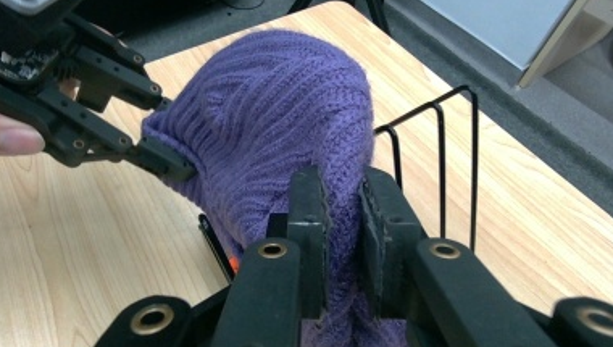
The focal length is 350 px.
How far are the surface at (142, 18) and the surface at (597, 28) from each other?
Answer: approximately 173.0 cm
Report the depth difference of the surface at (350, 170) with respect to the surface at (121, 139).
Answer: approximately -10.2 cm
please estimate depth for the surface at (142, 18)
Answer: approximately 134.0 cm
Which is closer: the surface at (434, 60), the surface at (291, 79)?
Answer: the surface at (291, 79)
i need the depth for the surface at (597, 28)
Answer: approximately 130.7 cm
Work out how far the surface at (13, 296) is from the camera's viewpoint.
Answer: approximately 28.9 cm
